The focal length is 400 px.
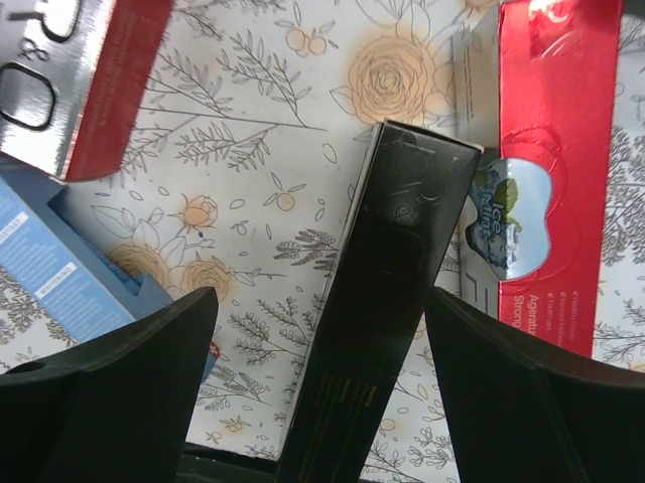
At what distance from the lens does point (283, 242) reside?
0.211 m

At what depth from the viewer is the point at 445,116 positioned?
0.619ft

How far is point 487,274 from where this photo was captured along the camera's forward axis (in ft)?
0.557

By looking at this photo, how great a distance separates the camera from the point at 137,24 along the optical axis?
6.49 inches

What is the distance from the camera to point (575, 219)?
15.1 centimetres

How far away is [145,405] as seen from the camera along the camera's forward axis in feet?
0.307

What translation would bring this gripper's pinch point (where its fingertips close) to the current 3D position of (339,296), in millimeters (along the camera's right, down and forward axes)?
(8, 2, 17)

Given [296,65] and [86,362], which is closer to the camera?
[86,362]

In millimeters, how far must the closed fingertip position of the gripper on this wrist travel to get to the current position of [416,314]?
45

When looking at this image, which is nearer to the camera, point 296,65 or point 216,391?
point 296,65

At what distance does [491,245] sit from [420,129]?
0.192ft

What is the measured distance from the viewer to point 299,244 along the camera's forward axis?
21.1 cm

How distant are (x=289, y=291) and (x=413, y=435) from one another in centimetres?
11.9

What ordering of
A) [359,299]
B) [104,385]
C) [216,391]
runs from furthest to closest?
[216,391], [359,299], [104,385]

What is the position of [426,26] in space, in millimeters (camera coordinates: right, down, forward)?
(47, -100, 178)

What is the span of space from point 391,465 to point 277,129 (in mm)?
213

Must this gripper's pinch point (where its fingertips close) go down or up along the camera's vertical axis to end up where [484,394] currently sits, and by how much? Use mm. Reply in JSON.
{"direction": "down", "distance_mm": 17}

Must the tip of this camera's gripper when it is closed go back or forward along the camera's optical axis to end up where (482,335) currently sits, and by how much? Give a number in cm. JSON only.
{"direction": "back", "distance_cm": 5.3}

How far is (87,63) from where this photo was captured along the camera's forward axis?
6.05 inches

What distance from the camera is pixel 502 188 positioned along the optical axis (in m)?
0.152

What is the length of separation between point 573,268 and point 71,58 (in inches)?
8.45

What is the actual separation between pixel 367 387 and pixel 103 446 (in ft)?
0.402

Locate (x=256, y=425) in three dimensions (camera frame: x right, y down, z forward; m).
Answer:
(-0.041, 0.112, 0.246)

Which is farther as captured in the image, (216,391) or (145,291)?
(216,391)

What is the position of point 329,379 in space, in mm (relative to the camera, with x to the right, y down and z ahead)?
(3, 61, 179)

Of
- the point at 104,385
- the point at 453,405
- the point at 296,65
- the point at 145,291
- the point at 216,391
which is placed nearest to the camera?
the point at 104,385

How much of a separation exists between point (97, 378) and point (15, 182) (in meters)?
0.153
